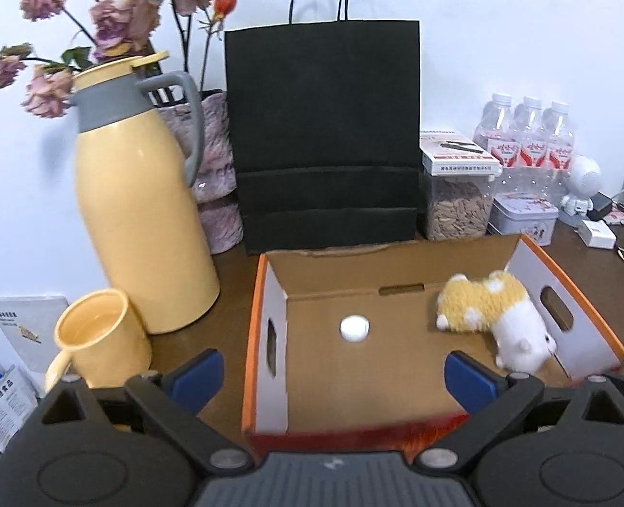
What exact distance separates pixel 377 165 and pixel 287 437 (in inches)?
14.74

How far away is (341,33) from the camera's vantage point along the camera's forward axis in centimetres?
39.2

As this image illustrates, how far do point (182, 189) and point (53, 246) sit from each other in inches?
22.64

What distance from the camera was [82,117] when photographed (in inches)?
11.77

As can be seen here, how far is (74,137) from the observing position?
0.56m

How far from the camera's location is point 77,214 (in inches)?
25.42

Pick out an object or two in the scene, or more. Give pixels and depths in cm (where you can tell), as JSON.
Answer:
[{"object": "black paper bag", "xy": [325, 114], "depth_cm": 44.8}, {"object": "yellow jug", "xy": [141, 210], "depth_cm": 34.0}, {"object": "yellow mug", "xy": [98, 335]}, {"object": "open cardboard box", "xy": [281, 307]}, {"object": "white bottle cap", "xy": [355, 329], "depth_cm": 37.9}]

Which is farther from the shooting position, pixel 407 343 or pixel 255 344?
pixel 407 343

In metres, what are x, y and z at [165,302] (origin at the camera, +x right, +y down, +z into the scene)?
(-0.173, 0.055, 0.391)

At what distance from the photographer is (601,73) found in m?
0.46

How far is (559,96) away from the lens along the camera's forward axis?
1.622ft

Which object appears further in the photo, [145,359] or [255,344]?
[145,359]

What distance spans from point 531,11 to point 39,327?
1.41 metres

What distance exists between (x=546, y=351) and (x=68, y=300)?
1.00m

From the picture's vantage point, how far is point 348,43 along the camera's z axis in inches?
15.64

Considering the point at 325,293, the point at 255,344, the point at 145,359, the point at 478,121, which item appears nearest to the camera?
the point at 255,344

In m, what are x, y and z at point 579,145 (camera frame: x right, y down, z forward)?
(0.523, -0.224, 0.537)

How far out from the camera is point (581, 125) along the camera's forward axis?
20.35 inches
